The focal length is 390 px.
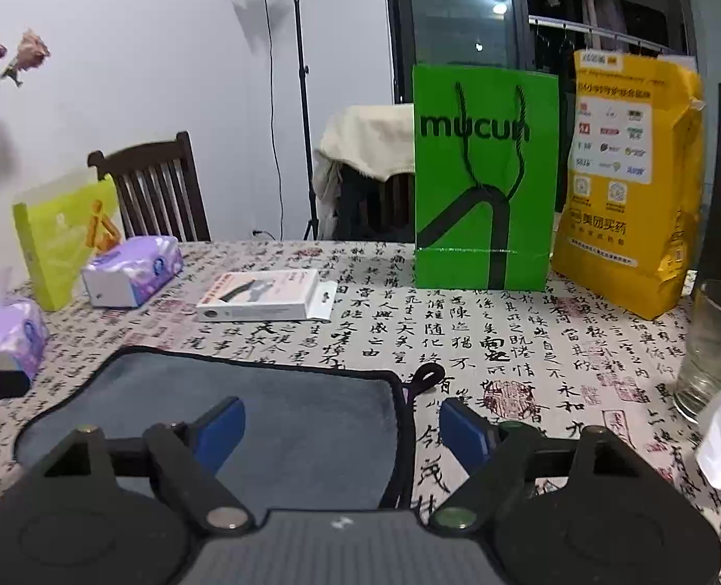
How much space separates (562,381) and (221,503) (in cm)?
32.2

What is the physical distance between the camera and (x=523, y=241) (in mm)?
438

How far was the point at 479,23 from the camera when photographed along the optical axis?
5.002 feet

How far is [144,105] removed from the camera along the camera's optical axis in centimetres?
94.4

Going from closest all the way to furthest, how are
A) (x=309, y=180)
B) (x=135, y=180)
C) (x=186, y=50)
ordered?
(x=135, y=180), (x=186, y=50), (x=309, y=180)

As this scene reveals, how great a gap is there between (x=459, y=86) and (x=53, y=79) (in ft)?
3.028

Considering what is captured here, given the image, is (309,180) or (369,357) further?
(309,180)

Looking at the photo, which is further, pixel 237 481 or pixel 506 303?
pixel 506 303

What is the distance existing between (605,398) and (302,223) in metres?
1.621

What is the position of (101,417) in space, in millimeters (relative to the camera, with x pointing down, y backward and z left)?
(100, -253, 211)

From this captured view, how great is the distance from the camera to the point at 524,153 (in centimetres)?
39.1

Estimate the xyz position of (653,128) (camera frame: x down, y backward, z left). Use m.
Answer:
(-0.184, -0.306, -0.321)

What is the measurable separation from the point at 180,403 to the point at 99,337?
0.716ft

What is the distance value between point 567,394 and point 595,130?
0.296 metres

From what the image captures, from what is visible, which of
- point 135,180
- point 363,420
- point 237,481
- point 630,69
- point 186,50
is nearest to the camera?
point 237,481

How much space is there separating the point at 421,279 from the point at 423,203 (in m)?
0.094

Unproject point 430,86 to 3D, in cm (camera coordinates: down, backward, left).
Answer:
(-22.9, -38.4, -7.9)

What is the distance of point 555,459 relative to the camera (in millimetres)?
81

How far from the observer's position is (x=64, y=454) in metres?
0.063

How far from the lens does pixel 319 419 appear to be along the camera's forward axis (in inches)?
10.48

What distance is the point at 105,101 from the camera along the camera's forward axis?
0.797 m

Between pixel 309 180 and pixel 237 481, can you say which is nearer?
pixel 237 481

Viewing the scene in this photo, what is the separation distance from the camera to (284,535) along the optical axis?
0.160 feet
